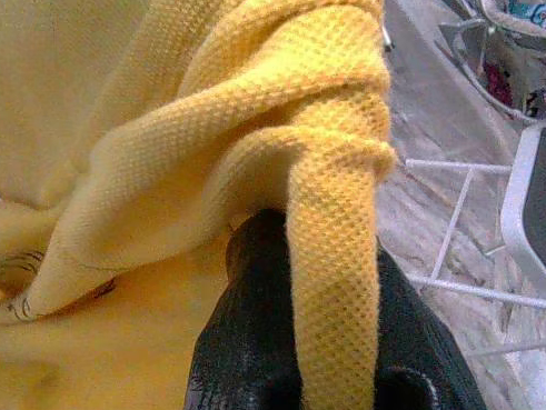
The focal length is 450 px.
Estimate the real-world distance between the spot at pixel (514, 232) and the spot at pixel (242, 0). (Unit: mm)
about 880 mm
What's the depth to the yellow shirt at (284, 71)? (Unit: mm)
about 61 mm
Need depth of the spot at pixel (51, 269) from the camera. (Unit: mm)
about 109 mm
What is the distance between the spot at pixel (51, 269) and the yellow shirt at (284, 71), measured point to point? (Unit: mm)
about 81 mm
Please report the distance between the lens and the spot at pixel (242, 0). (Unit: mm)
about 65 mm
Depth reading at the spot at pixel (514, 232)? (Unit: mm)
about 820 mm
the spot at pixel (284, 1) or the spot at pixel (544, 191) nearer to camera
the spot at pixel (284, 1)
